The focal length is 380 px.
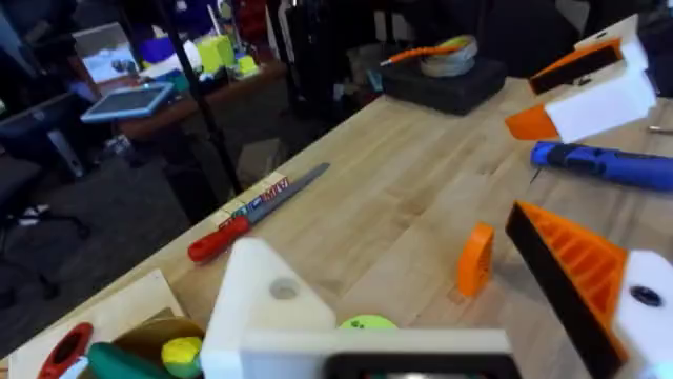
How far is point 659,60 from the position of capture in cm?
25.2

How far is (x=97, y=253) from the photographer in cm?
212.2

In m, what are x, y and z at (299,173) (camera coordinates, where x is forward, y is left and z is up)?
(0.741, 0.067, 0.039)

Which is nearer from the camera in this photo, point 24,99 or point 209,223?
point 209,223

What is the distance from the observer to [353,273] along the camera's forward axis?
52.5 cm

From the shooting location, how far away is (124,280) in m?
0.595

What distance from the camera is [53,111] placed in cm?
254.8

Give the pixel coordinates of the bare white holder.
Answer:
(267, 305)

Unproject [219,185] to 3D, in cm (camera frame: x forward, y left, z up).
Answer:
(238.6, 71.2, 4.7)

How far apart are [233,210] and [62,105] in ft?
8.671

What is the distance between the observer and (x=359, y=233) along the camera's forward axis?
23.01 inches

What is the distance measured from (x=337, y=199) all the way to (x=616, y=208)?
1.340 feet

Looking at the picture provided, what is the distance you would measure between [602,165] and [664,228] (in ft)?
0.381

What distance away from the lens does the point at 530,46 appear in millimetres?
1492

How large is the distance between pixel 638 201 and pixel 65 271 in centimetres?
243.1

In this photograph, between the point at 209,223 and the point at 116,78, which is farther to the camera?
the point at 116,78

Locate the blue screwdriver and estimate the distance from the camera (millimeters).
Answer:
(604, 166), 562 millimeters

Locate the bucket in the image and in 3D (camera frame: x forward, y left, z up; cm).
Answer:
(158, 342), at (40.2, 18.4, -15.7)

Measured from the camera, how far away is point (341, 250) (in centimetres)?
56.3

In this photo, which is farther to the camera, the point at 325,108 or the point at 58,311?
the point at 325,108
